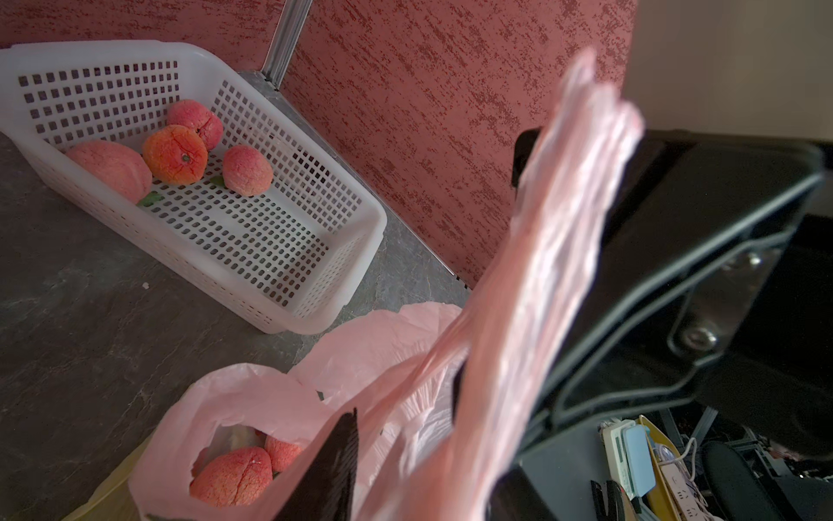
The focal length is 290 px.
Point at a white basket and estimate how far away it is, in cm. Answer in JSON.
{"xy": [276, 252], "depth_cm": 42.8}
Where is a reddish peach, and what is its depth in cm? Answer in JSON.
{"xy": [108, 159], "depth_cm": 28.5}
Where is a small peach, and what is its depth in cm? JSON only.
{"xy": [175, 153], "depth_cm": 34.7}
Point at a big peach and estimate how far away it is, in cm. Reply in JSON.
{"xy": [232, 480], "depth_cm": 25.1}
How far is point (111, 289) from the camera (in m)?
0.290
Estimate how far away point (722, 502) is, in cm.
98.2
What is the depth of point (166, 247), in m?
0.250
